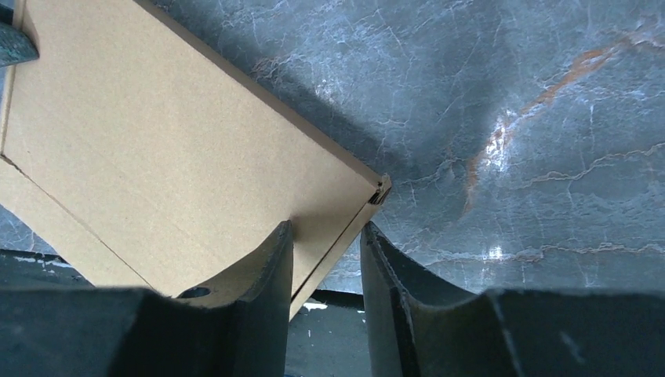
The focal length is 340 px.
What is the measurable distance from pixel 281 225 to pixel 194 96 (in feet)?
0.240

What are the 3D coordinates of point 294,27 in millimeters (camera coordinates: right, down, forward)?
(-17, -74, 154)

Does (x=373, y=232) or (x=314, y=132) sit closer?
(x=373, y=232)

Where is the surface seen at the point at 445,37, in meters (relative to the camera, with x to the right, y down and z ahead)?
(0.046, -0.061, 0.135)

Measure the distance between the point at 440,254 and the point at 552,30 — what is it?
0.101m

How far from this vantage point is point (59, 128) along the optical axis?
185 millimetres

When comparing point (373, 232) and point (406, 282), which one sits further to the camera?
point (373, 232)

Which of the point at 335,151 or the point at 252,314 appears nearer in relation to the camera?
the point at 252,314

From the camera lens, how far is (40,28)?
170 mm

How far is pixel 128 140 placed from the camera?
171 millimetres

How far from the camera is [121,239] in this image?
0.192m

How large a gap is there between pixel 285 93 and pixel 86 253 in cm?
15.9

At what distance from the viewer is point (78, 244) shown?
20.6 cm

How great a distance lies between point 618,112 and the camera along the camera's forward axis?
12.3 cm

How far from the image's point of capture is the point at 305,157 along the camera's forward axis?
5.68 inches

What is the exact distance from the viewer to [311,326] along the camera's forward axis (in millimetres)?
201

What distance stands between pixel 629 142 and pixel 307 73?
132 millimetres
